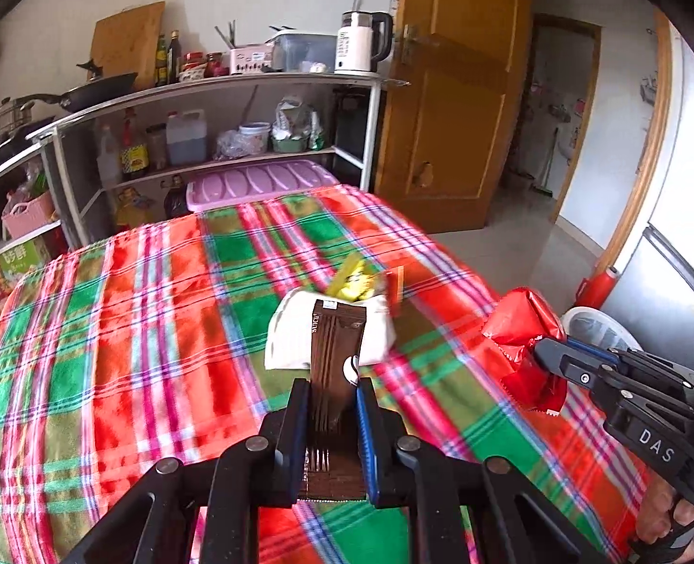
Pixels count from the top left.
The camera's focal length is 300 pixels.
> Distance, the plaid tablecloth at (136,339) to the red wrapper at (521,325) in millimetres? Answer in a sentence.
The Euclidean distance from the plaid tablecloth at (136,339) to the red wrapper at (521,325) measures 284mm.
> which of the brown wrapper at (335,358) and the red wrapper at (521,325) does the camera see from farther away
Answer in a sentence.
Between the brown wrapper at (335,358) and the red wrapper at (521,325), the object deeper in the scene is the red wrapper.
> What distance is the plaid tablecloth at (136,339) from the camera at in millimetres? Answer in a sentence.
Relative to the camera, the plaid tablecloth at (136,339) sits at a depth of 199mm.
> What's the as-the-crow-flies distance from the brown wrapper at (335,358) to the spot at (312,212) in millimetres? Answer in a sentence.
From the brown wrapper at (335,358) to the spot at (312,212) it is 306mm.
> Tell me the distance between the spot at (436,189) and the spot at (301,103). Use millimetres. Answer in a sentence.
As the crow flies, the spot at (436,189) to the spot at (301,103) is 749mm.
